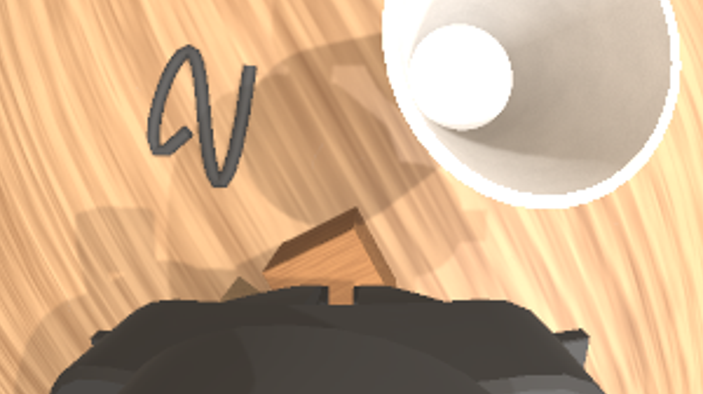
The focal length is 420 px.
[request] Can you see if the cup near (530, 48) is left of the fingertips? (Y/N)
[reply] N
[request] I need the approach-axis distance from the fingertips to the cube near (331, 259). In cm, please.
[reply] 1.0
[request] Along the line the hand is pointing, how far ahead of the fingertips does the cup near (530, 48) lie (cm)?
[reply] 2.1
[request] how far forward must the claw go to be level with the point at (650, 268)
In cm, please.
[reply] 4.9
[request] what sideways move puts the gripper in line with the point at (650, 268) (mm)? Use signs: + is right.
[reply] 166
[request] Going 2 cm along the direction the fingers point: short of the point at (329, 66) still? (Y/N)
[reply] Y
